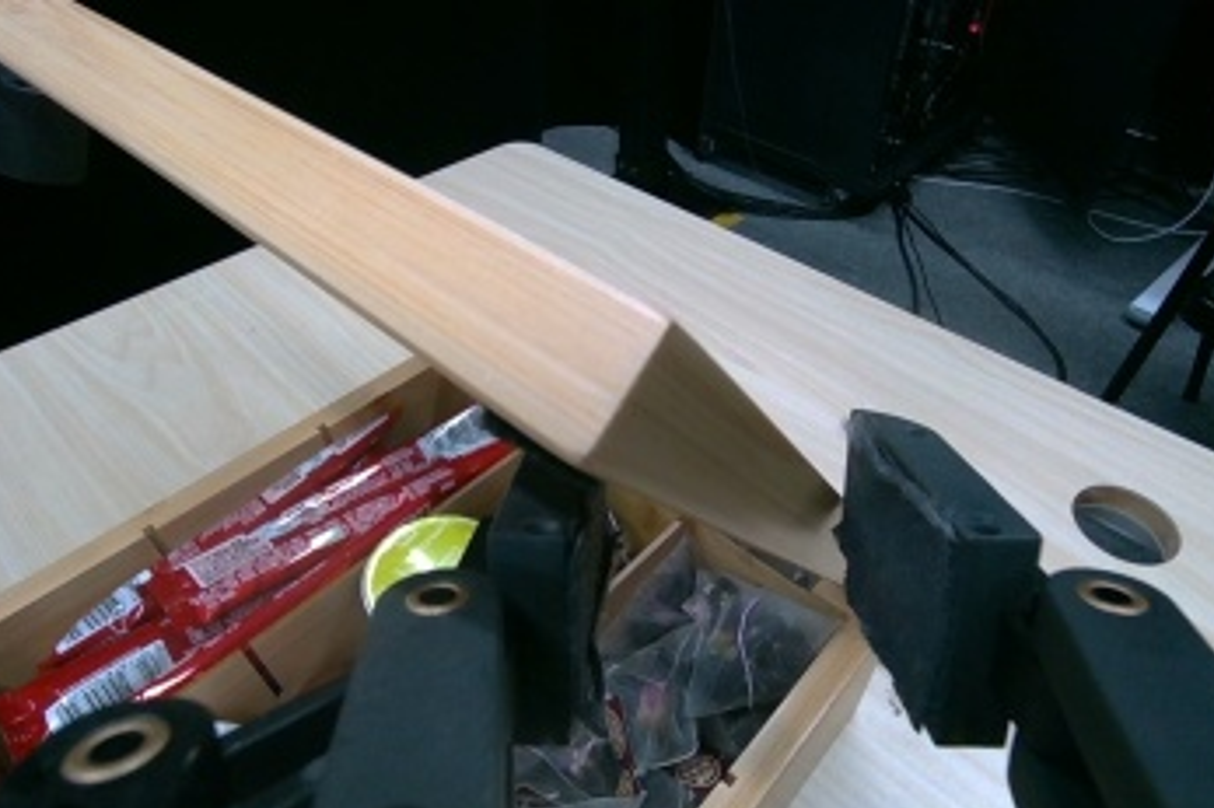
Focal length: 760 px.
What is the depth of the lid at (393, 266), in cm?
7.4
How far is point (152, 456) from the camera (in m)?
0.394
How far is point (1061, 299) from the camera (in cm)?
159.6
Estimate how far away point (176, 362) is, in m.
0.448
